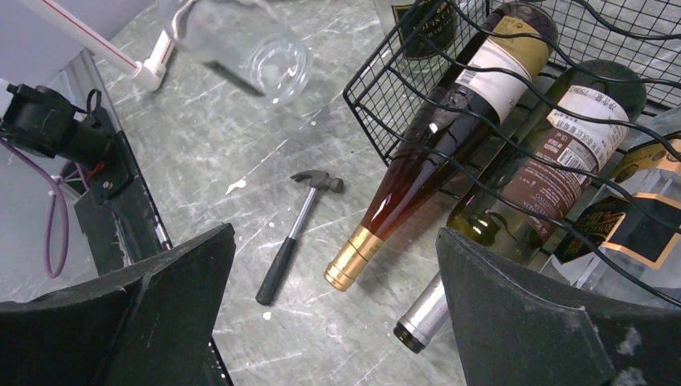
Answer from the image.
Input: depth from camera for the gold cap at [354, 258]
(A) 51.1 cm
(B) 32.8 cm
(C) 21.1 cm
(D) 13.6 cm
Output: B
Input: camera to the silver cap at [425, 313] distance pls
(A) 15.8 cm
(B) 27.7 cm
Output: B
Input: How far away does the spot at [148, 273] sit from the point where this was shot?
(A) 4.8 cm
(B) 9.2 cm
Output: B
Input: The spot at [227, 133] — depth?
(A) 50.9 cm
(B) 35.5 cm
(C) 24.7 cm
(D) 17.2 cm
Output: A
Input: Give the 3D distance separating the gold cap at [354, 258] and the silver cap at [425, 313].
(A) 17.2 cm
(B) 8.3 cm
Output: B
Input: Does the spot at [468, 50] fall at a range of less than 56 cm from the camera?
(A) No
(B) Yes
Output: B
Input: Need the closer of the spot at [267, 214] and the spot at [524, 355] to the camera.
(A) the spot at [267, 214]
(B) the spot at [524, 355]
Output: B
Input: Estimate the distance between the camera and the spot at [35, 314].
(A) 5.7 cm
(B) 11.8 cm
Output: A
